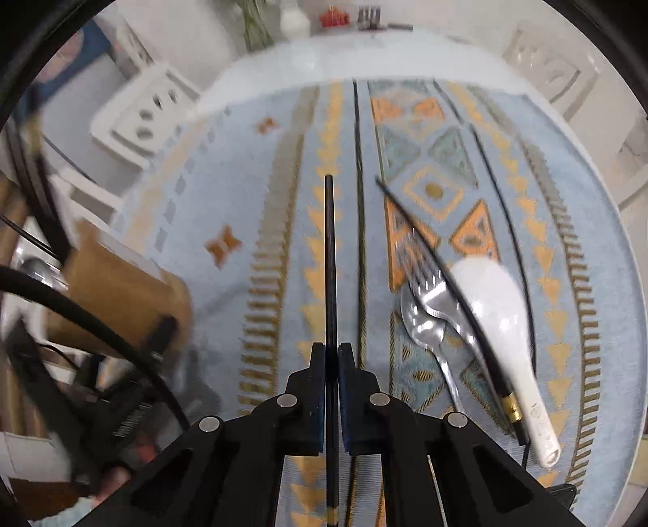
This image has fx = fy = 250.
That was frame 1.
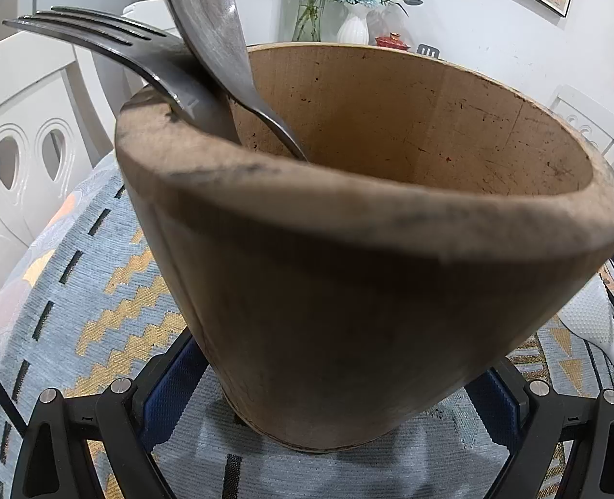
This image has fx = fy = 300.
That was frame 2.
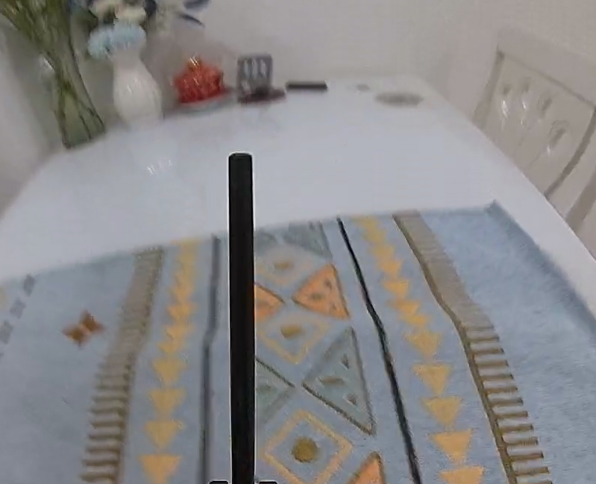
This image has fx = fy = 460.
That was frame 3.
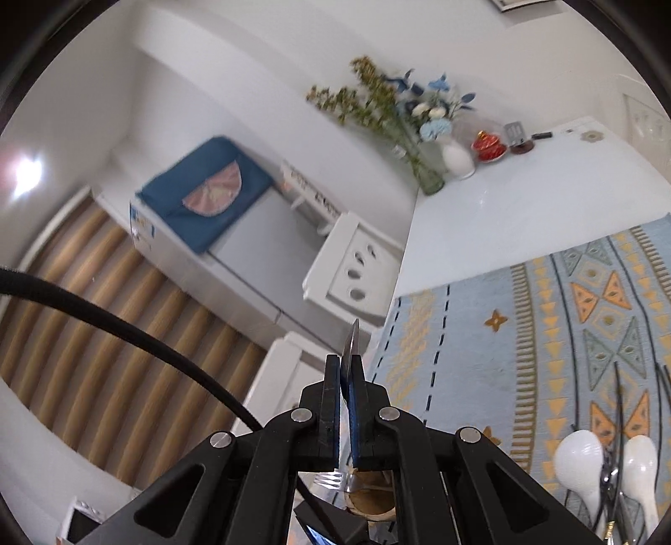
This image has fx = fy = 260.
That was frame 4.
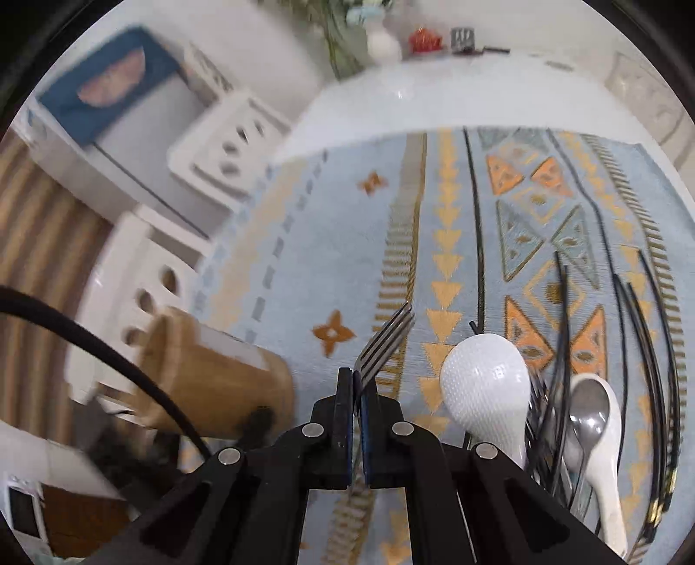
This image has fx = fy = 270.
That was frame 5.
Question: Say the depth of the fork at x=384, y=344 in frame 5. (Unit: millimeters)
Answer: 123 millimeters

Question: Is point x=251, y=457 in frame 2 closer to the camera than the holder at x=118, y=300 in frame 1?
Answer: yes

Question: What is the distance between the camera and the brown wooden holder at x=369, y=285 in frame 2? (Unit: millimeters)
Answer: 27 millimeters

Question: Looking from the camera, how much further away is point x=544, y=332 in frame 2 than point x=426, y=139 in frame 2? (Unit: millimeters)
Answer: 59 millimeters

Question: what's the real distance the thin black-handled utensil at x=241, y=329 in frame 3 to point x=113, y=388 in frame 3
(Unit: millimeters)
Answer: 271 millimeters

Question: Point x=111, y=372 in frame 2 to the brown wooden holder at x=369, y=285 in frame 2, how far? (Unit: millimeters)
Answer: 143 millimeters

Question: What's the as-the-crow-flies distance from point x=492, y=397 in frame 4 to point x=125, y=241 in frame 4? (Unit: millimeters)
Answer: 1827 millimeters

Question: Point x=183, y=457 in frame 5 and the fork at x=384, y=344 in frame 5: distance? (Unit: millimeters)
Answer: 315 millimeters

